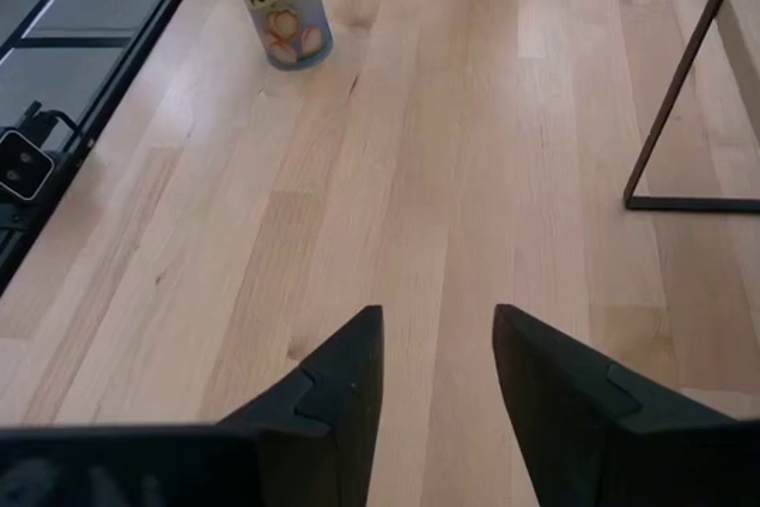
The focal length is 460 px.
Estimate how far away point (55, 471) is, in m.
0.033
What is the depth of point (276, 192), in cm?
36.5
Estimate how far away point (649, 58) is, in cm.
39.4
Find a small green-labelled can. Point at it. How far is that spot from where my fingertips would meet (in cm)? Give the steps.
Where the fingertips would meet: pixel (445, 331), depth ≈ 10.9 cm
Small green-labelled can: pixel (304, 49), depth ≈ 41.8 cm
Ahead = object depth - fingertip depth = 41.8 - 10.9 = 30.9 cm
Right of the fingertips ≈ -10.0 cm
Down from the fingertips ≈ -20.7 cm
Total distance = √(ahead² + right² + down²) = √(30.9² + (-10.0)² + (-20.7)²) = 38.5 cm
